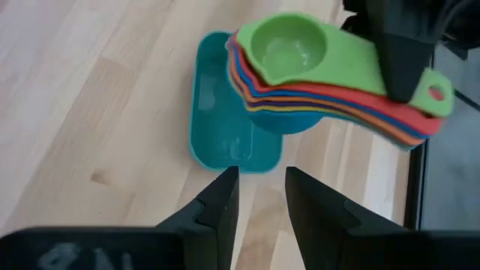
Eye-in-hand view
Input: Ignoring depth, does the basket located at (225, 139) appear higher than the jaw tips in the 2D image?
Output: yes
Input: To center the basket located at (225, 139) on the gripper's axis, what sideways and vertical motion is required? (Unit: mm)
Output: 30 mm left; 60 mm down
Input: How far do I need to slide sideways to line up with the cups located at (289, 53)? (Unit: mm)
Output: 22 mm right
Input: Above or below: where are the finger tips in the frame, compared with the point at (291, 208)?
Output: above
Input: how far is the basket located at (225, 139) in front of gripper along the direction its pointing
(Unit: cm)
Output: 19.3 cm
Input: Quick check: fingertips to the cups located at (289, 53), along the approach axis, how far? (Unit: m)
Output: 0.075 m
